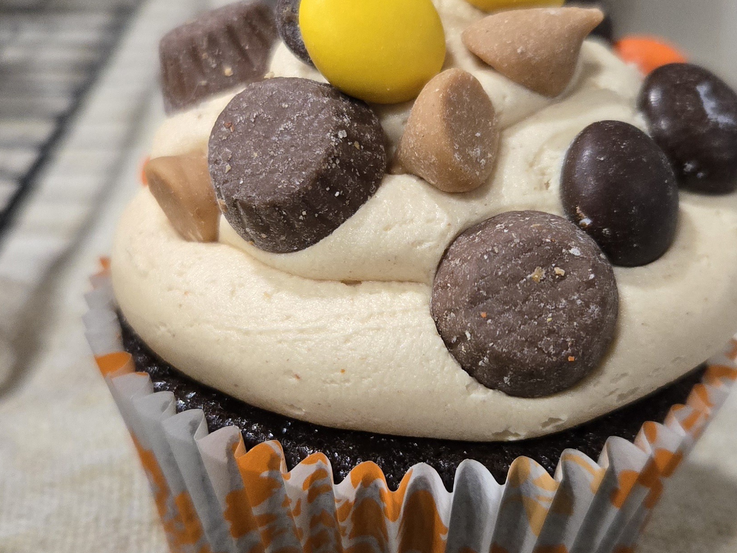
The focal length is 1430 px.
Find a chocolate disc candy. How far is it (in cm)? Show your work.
Location: (525, 303)
Endpoints: (463, 233), (587, 374)
Apparent size = √((587 − 463)² + (374 − 233)²) = 188 px
Actual size ≈ 1.9 cm
Depth = focal length × actual size ÷ apparent size = 1430 × 1.9 ÷ 188 = 14.5 cm
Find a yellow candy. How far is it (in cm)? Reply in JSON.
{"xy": [370, 29], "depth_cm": 14.2}
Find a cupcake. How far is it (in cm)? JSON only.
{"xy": [418, 300], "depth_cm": 14.6}
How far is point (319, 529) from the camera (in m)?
0.15
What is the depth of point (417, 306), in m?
0.15
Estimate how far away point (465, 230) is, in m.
0.15
